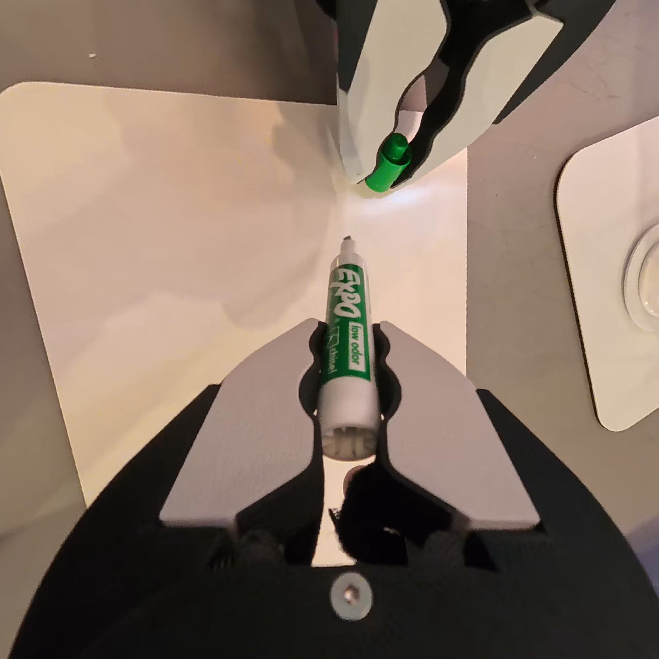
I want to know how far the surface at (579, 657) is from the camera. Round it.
around 4 cm

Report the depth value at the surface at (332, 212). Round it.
around 20 cm

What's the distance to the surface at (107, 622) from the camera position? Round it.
around 5 cm

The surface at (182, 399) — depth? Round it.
around 19 cm

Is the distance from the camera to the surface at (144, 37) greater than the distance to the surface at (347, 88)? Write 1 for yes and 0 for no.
1

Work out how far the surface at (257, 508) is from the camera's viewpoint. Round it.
around 6 cm

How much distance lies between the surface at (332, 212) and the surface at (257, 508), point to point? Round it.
around 17 cm

